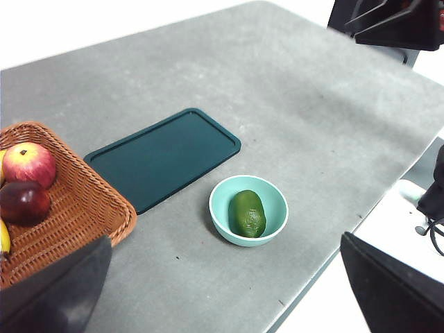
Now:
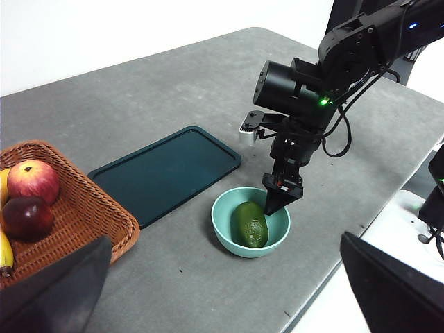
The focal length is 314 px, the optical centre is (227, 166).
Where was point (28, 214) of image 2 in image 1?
[23, 199]
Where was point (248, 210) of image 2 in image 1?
[246, 199]
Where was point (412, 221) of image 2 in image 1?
[410, 212]
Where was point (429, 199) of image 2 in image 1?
[429, 190]
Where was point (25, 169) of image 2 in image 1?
[20, 153]
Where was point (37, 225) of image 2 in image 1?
[33, 209]
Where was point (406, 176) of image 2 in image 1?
[408, 165]
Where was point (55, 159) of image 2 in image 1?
[51, 142]
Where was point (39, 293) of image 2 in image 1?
on the gripper
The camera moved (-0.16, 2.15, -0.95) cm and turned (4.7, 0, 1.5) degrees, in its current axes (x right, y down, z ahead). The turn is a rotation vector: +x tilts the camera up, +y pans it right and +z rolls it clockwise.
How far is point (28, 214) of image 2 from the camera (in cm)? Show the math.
In image 1: (23, 199)
Lens distortion: small
Without the rotation = (23, 199) rotated by (-4.7, 0, -1.5) degrees = (22, 231)
Parallax in y = 231 − 214 = 17 px
Pixels from centre = 231 − 166 = 65 px
Depth = (focal length × move down − pixels from centre × move ahead) / parallax = (314 × 2.15 − 65 × (-0.95)) / 17 = (675.1 − (-61.75)) / 17 = 736.85 / 17 = 43.3 cm
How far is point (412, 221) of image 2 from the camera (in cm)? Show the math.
In image 1: (410, 212)
Lens distortion: small
Without the rotation = (410, 212) rotated by (-4.7, 0, -1.5) degrees = (414, 234)
Parallax in y = 234 − 221 = 13 px
Pixels from centre = 234 − 166 = 68 px
Depth = (focal length × move down − pixels from centre × move ahead) / parallax = (314 × 2.15 − 68 × (-0.95)) / 13 = (675.1 − (-64.6)) / 13 = 739.7 / 13 = 56.9 cm
